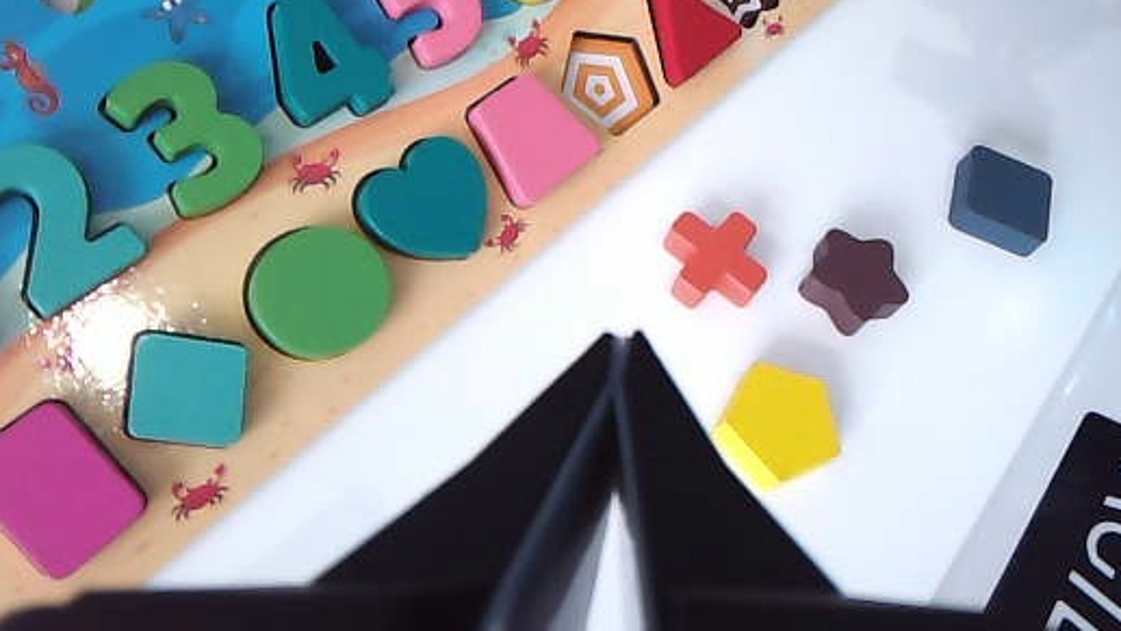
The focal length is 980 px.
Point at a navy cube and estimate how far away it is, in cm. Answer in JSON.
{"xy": [1000, 198], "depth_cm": 36.8}
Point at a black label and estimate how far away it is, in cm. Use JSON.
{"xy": [1102, 575], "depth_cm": 34.4}
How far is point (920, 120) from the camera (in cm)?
39.5
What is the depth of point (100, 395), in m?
0.260
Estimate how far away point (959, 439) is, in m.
0.337
